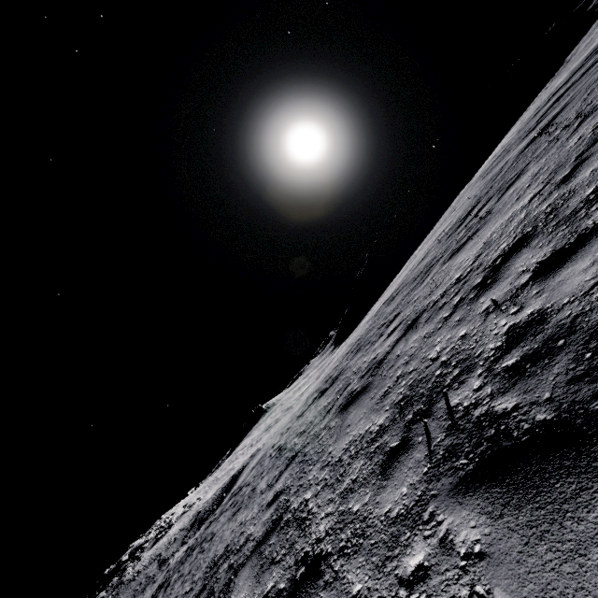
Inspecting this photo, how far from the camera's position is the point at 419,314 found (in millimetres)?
5613

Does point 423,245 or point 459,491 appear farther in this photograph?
point 423,245

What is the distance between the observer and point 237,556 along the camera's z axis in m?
5.19

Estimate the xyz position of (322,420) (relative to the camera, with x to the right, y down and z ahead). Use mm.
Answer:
(535, 2716, 6711)

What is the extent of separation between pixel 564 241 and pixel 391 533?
2.93 m

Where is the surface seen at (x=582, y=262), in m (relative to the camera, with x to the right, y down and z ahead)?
(2.24, -0.29, 2.36)

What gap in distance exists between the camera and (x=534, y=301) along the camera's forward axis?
2553mm

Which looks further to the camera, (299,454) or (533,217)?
(299,454)

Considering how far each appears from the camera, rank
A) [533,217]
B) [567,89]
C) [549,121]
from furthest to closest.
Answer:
[567,89], [549,121], [533,217]

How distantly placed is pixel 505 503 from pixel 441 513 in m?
0.46

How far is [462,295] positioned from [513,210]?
2.02 m

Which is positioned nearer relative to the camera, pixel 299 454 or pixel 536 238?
pixel 536 238

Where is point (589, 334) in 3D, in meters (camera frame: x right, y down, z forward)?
(1.78, 0.22, 1.84)

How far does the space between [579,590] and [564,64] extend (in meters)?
45.0

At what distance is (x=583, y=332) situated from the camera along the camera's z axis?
1.88 metres

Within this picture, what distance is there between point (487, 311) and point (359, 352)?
5.94 m

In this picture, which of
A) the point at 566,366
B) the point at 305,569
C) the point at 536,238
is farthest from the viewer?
the point at 536,238

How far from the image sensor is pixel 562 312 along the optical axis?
2164mm

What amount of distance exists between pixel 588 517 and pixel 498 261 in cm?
327

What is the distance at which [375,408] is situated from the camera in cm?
414

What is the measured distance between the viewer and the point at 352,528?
2.58 m

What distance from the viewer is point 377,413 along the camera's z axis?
395 cm

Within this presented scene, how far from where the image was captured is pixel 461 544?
5.27ft
